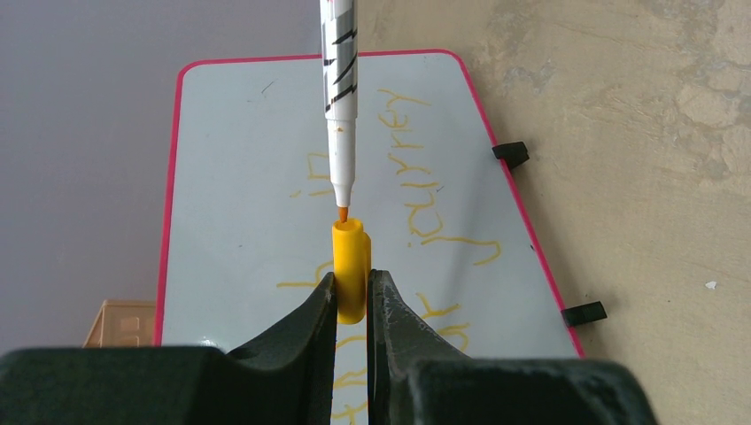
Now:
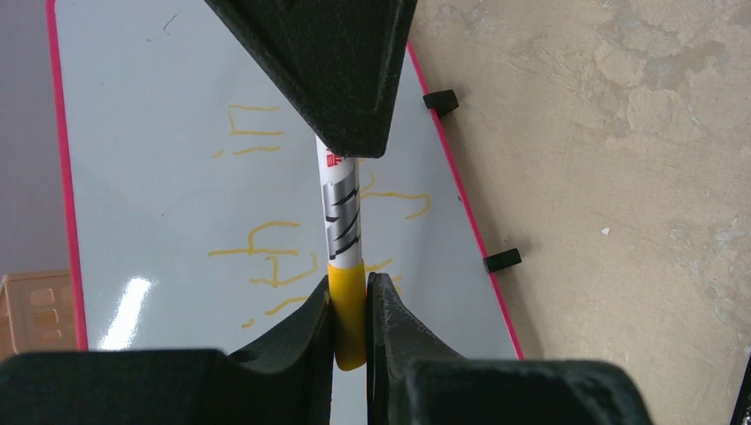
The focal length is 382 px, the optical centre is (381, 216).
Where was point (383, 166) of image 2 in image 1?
[451, 212]
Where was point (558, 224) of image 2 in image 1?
[649, 277]
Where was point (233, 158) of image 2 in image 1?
[308, 199]
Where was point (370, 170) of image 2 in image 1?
[438, 215]
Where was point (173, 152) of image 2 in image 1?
[256, 192]
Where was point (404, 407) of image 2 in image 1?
on the gripper
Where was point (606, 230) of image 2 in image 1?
[711, 284]
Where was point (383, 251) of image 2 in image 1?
[450, 296]
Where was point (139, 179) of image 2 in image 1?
[225, 214]
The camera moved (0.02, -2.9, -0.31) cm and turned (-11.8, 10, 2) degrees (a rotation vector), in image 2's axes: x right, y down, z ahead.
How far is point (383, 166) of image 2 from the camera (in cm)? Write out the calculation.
In image 1: (451, 212)
Lens distortion: small
Without the rotation = (451, 212) rotated by (11.8, -10, -2) degrees = (383, 131)
Parallax in y = 131 - 166 = -35 px
Pixels from centre = 131 - 216 = -85 px
Depth = (focal length * move down - pixels from centre * move ahead) / parallax = (382 * (-2.9) - (-85) * (-0.31)) / (-35) = (-1107.8 - 26.35) / (-35) = -1134.15 / (-35) = 32.4 cm
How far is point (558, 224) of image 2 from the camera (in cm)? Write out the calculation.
In image 1: (649, 277)
Lens distortion: small
Without the rotation = (649, 277) rotated by (11.8, -10, -2) degrees = (558, 188)
Parallax in y = 188 - 224 = -36 px
Pixels from centre = 188 - 216 = -28 px
Depth = (focal length * move down - pixels from centre * move ahead) / parallax = (382 * (-2.9) - (-28) * (-0.31)) / (-36) = (-1107.8 - 8.68) / (-36) = -1116.48 / (-36) = 31.0 cm
